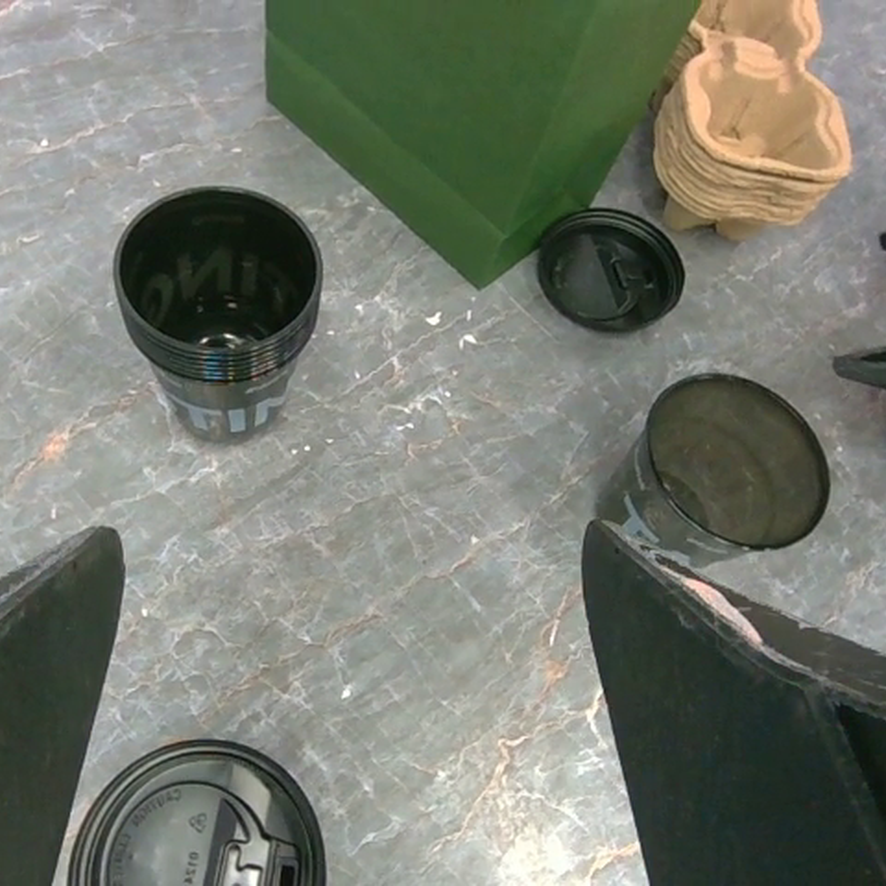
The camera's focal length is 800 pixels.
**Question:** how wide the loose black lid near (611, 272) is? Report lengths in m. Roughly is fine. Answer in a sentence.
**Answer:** To grasp the loose black lid near (611, 272), the gripper must open about 0.09 m.

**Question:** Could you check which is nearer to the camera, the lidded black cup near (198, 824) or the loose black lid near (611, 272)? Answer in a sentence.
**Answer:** Of the lidded black cup near (198, 824) and the loose black lid near (611, 272), the shallower in depth is the lidded black cup.

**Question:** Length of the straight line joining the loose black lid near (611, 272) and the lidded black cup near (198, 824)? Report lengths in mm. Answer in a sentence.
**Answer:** A string stretched from the loose black lid near (611, 272) to the lidded black cup near (198, 824) would measure 403 mm.

